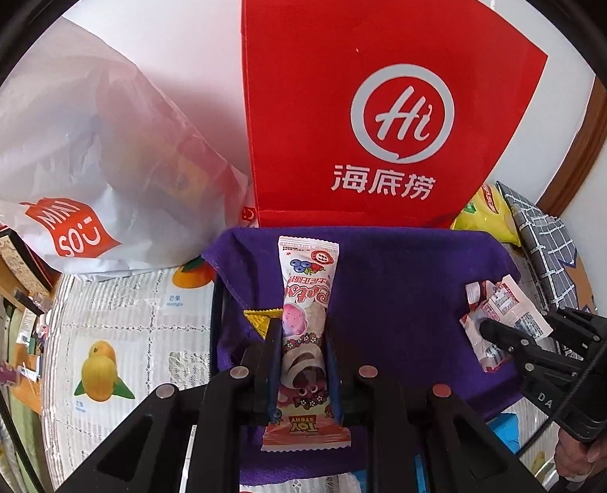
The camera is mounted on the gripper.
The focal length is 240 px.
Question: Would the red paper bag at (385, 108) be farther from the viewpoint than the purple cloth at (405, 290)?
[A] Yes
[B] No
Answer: B

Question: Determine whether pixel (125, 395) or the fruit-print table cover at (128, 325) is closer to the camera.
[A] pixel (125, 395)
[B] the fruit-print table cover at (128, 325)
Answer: A

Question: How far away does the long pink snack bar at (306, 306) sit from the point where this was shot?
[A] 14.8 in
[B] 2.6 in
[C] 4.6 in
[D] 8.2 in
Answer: C

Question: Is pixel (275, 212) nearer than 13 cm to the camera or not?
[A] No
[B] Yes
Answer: A

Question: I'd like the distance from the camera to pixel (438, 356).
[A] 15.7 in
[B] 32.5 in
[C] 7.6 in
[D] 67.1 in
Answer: C

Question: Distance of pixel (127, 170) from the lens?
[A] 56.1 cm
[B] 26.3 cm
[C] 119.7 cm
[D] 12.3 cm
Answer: D

